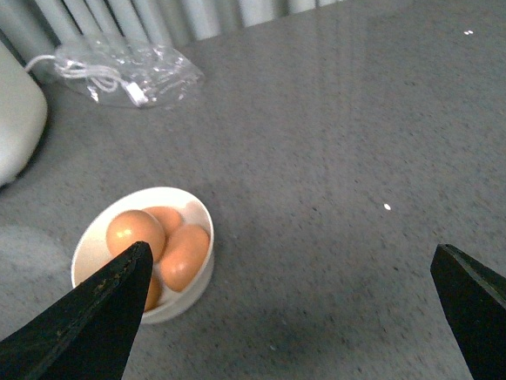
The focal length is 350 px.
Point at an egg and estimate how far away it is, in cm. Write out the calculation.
Location: (187, 248)
Opposite edges: (169, 287), (196, 225)
Span in pixels = √((196 − 169)² + (287 − 225)²) = 68 px
True span ≈ 5.4 cm
Distance = focal length × true span ÷ span in pixels = 350 × 5.4 ÷ 68 = 27.8 cm
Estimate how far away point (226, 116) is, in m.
0.448
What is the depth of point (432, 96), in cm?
40.5
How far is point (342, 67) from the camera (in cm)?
47.6
